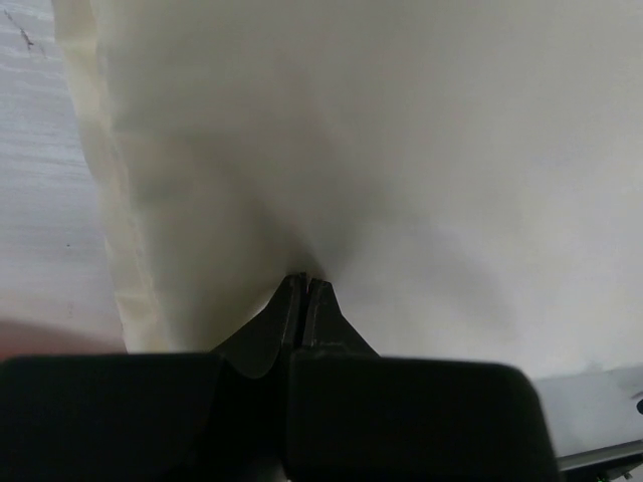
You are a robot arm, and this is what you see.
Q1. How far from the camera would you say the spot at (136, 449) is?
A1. About 29mm

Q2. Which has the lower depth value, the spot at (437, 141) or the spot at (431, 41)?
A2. The spot at (431, 41)

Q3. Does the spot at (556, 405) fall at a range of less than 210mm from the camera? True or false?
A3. False

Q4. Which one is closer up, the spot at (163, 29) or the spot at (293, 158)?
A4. The spot at (163, 29)

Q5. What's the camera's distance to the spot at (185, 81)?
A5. About 95mm

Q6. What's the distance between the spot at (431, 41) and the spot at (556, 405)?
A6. About 333mm

